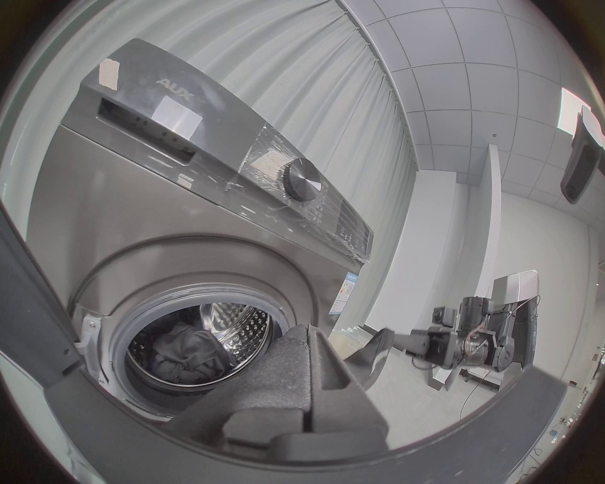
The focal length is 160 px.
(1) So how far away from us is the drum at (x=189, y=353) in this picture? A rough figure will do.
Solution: 30cm
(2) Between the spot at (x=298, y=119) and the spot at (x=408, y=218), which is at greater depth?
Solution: The spot at (x=408, y=218)
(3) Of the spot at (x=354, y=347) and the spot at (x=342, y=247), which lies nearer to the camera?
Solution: The spot at (x=342, y=247)
